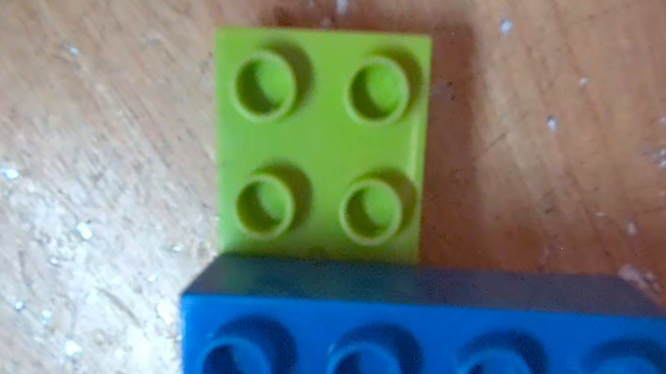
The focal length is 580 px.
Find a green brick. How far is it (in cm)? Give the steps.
Position in the image: (324, 97)
Edge pixels: (218, 139), (424, 149)
Apparent size = √((424 - 218)² + (149 - 139)²) = 206 px
Physical size ≈ 3.1 cm
Depth = focal length × physical size / apparent size = 580 × 3.1 / 206 = 8.7 cm
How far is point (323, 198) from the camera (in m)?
0.09
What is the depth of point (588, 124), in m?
0.11
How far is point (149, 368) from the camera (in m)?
0.12
